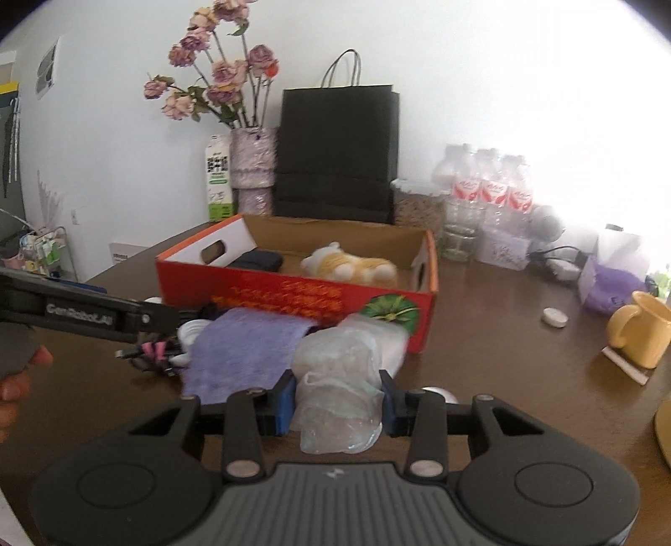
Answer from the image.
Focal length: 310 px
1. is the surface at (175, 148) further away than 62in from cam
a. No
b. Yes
a
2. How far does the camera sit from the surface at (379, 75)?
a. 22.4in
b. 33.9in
a
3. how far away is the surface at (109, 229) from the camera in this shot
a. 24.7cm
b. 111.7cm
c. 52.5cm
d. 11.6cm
b
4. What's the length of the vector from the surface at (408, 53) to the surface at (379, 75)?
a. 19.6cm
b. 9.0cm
b
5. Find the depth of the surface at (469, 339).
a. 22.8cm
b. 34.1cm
b
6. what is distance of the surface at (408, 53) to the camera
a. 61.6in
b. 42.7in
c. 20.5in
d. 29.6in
c
